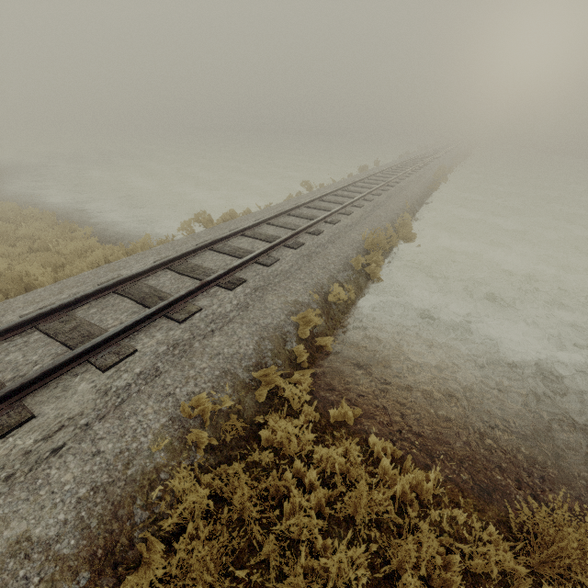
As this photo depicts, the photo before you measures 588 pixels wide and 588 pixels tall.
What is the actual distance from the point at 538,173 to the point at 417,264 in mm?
34298

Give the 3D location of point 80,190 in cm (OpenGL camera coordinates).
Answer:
(-1245, 603, -1714)

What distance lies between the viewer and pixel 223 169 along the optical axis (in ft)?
89.7

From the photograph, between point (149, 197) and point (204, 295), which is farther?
point (149, 197)

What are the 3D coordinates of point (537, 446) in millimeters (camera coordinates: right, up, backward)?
(3588, -2250, -4324)

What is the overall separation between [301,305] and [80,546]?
4717mm

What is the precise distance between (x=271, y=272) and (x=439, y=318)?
431 cm

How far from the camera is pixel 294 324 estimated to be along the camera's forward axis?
5.87m

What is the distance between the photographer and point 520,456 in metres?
4.18

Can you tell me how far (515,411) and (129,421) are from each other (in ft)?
19.4

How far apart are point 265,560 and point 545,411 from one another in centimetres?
493

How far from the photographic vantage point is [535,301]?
27.3ft

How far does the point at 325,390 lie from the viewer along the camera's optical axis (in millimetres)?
5031

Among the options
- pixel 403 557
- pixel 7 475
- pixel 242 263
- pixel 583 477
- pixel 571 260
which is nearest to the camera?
pixel 403 557

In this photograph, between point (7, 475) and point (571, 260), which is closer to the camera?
point (7, 475)

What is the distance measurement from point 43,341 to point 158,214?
10284 mm

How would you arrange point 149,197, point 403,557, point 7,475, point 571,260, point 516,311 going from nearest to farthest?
point 403,557 < point 7,475 < point 516,311 < point 571,260 < point 149,197

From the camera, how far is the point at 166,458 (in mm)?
3512

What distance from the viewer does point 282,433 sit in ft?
12.2

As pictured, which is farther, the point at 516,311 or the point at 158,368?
the point at 516,311

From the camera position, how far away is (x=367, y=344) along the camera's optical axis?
619cm

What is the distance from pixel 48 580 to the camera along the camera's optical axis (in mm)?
2572

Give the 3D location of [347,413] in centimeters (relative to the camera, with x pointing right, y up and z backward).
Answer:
(81, -181, -443)
